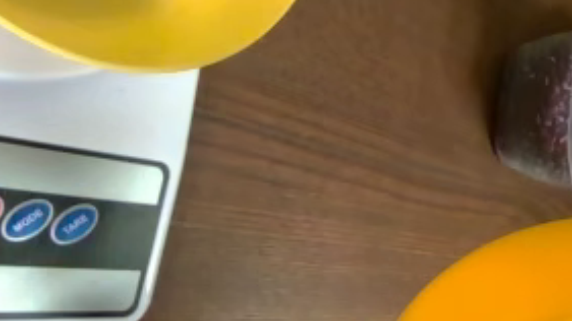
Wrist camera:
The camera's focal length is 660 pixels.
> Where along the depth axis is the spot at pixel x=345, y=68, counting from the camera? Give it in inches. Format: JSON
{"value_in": 12.6}
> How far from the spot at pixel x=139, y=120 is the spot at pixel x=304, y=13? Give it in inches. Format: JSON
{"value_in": 4.2}
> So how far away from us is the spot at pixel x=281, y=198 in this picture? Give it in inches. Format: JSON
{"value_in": 11.9}
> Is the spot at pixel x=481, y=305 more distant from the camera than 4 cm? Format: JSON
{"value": true}
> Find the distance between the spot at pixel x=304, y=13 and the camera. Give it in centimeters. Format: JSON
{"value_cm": 30.4}
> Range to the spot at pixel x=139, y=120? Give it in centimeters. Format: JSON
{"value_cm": 23.3}
